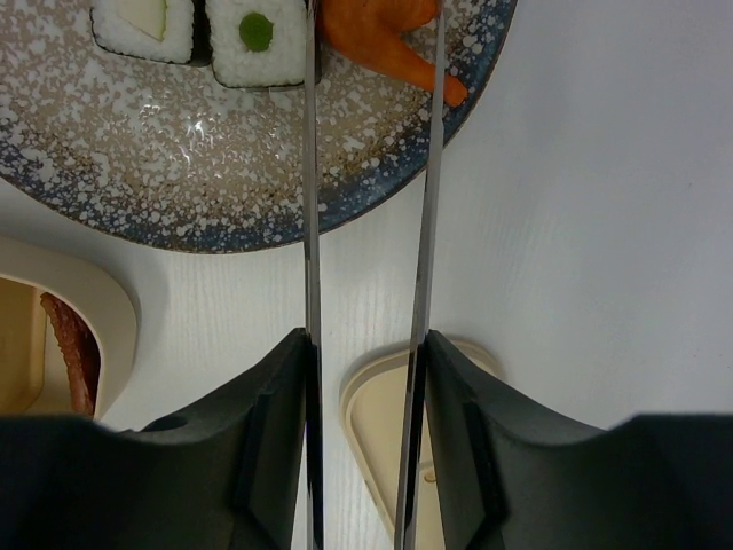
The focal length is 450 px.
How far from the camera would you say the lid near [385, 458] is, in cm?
28.6

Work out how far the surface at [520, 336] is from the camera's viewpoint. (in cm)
26.2

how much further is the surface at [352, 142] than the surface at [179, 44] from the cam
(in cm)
3.5

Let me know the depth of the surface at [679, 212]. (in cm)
23.5

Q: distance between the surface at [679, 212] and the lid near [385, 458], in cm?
22.1

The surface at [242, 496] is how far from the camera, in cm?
6.1

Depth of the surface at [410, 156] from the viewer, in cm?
20.6

